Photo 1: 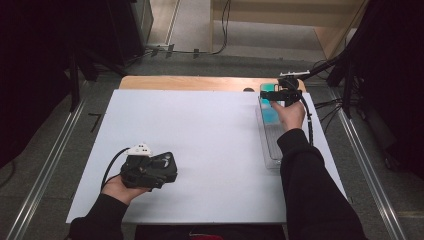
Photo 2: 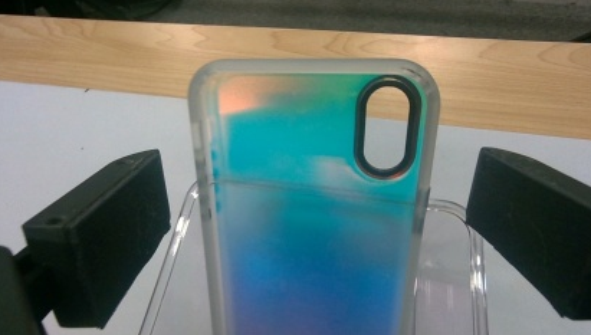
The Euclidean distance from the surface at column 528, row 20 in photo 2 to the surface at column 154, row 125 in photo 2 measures 125.4 centimeters.
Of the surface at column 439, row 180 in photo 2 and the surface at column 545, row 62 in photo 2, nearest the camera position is the surface at column 439, row 180 in photo 2.
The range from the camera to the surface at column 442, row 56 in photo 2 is 25.8 centimeters.
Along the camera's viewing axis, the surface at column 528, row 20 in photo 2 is 101.4 centimeters out.
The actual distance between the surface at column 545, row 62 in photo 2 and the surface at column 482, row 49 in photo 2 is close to 4.6 centimeters.
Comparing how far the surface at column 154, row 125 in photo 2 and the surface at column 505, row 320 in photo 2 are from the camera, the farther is the surface at column 154, row 125 in photo 2.
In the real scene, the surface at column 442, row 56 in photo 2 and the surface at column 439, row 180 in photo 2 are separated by 12.7 centimeters, point to point.
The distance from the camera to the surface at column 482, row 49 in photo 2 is 25.5 centimeters.
